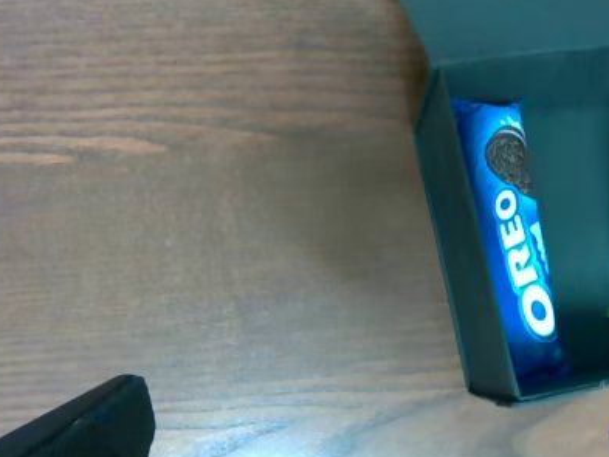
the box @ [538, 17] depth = 31.5 cm
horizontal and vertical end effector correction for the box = 10.1 cm right, then 5.1 cm up
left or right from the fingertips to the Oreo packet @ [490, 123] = right
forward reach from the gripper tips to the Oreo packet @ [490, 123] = 23.4 cm
